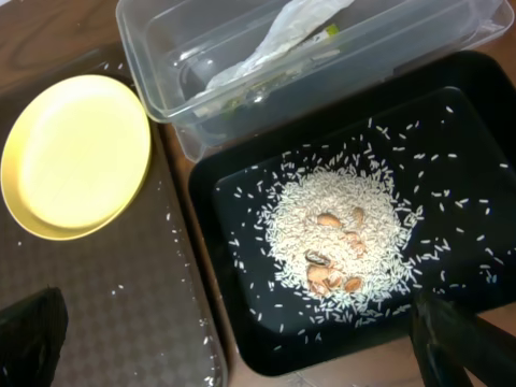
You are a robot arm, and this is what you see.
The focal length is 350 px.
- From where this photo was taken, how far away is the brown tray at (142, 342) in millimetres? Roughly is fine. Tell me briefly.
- It's roughly 327 millimetres from the lens.
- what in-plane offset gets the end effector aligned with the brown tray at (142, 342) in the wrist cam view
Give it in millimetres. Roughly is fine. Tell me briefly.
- The move is 86 millimetres left and 193 millimetres down.
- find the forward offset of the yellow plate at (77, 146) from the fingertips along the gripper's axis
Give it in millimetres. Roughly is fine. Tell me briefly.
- About 303 millimetres along the axis.
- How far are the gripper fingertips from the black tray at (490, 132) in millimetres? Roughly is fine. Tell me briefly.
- That's about 306 millimetres.
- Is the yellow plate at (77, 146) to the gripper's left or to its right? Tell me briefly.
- Left!
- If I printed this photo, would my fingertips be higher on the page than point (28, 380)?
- Yes.
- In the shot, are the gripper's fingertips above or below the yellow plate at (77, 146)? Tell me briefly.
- In the shot, the gripper's fingertips are below the yellow plate at (77, 146).
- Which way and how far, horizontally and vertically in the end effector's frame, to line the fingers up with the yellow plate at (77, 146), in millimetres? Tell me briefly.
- Move 177 millimetres left and 45 millimetres down.
